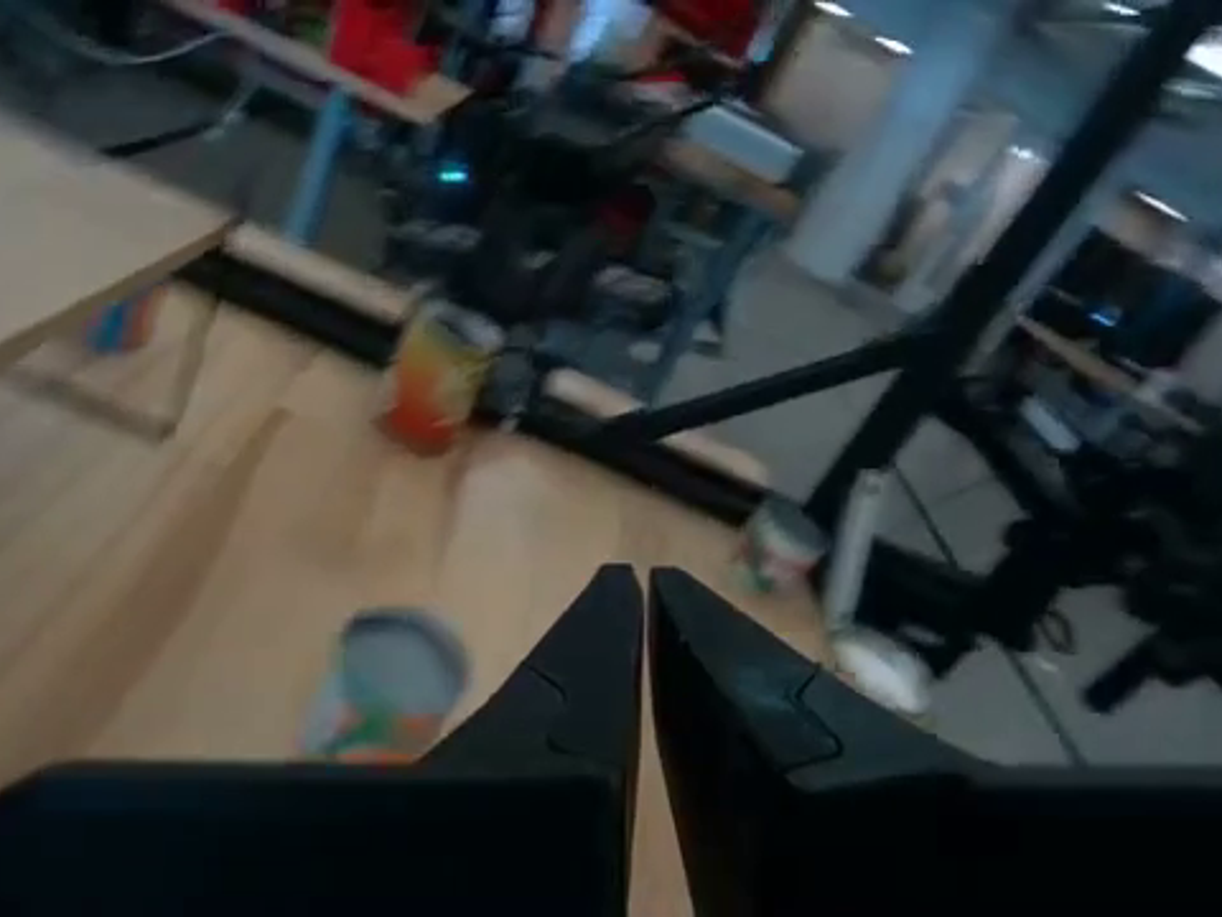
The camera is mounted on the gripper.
How much length does the tall can have? Answer in a sentence. The object referred to as the tall can is roughly 0.111 m long.
i wonder if the tall can is wider than 0.09 m
Return a boolean. False
